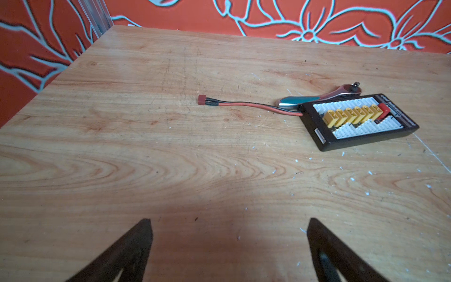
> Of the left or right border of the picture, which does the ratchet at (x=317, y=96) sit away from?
left
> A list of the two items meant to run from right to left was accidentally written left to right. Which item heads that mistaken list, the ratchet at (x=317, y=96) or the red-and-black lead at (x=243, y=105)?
the red-and-black lead
